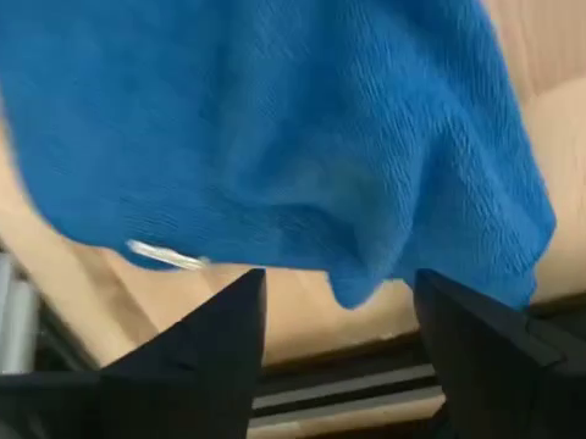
[request] Between the point at [21, 356] and the small white tag at [166, 257], what's the distance?
[reply] Just about 0.093 metres.
